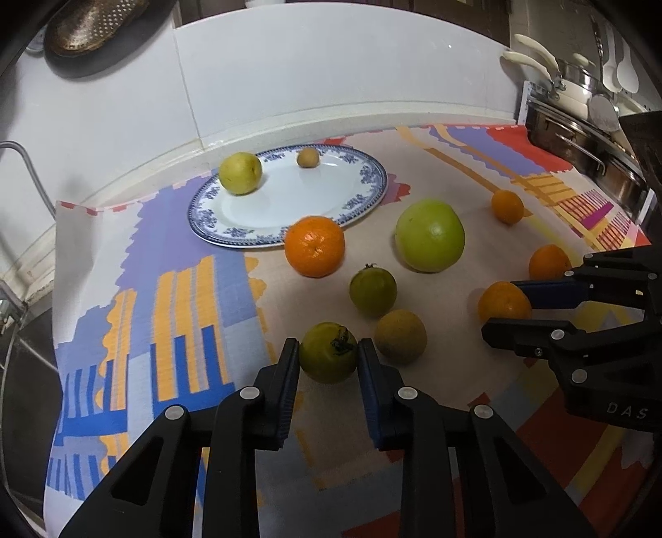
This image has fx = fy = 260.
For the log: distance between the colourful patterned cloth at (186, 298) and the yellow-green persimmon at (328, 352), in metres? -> I get 0.133m.
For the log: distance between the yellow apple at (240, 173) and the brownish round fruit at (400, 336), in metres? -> I get 0.223m.
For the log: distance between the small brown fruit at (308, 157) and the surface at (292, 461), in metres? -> I get 0.298m.
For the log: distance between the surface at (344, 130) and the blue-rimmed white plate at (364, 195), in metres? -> I get 0.199m.
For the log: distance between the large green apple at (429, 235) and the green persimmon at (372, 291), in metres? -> I get 0.050m.
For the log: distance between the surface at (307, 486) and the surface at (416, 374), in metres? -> I get 0.082m.
